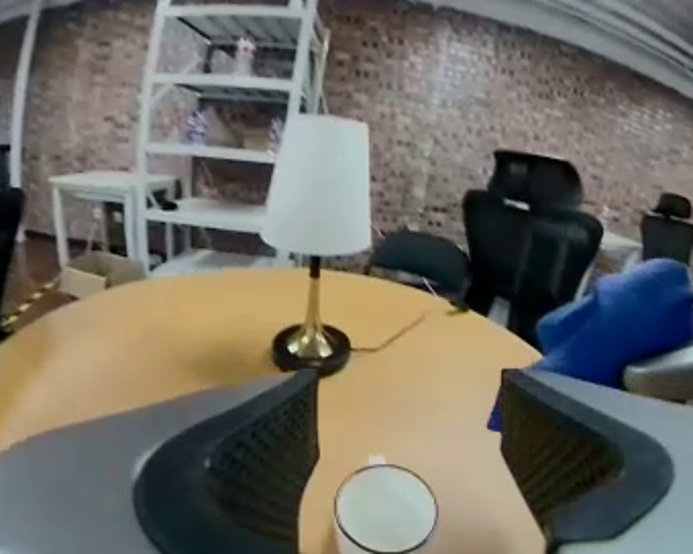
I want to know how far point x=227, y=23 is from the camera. Maybe 5.1 ft.
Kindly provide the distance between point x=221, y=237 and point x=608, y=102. Just about 11.7 ft.
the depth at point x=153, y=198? Maybe 7.1 ft.
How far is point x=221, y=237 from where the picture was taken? Somewhere near 8.1 ft.
